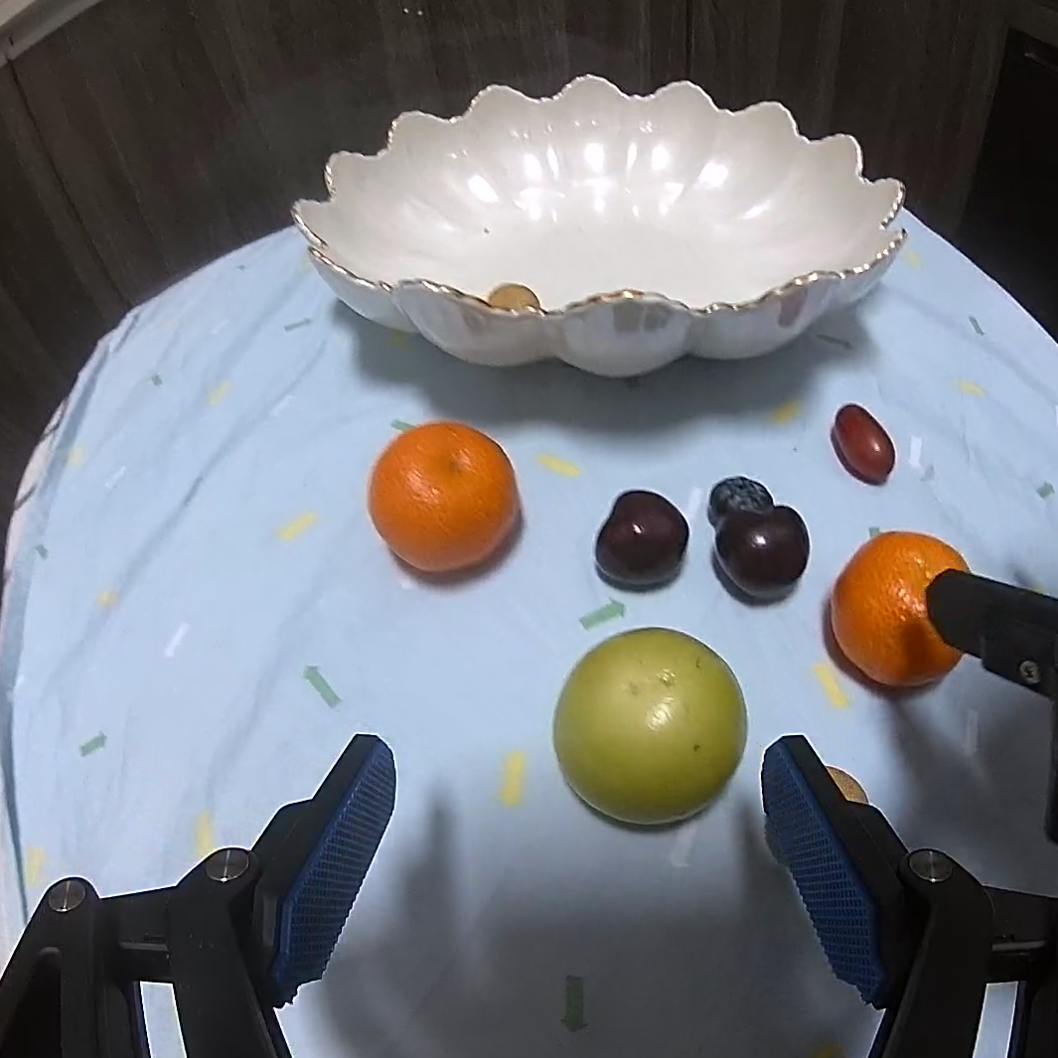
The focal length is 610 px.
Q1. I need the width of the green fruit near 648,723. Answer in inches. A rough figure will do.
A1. 2 inches

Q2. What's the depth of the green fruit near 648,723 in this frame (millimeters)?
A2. 128 millimeters

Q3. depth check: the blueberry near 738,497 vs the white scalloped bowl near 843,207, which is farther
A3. the white scalloped bowl

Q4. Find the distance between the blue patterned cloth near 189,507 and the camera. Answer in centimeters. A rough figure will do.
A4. 22 centimeters

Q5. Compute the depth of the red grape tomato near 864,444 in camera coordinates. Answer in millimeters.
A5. 199 millimeters

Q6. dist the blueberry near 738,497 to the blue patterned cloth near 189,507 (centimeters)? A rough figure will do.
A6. 22 centimeters

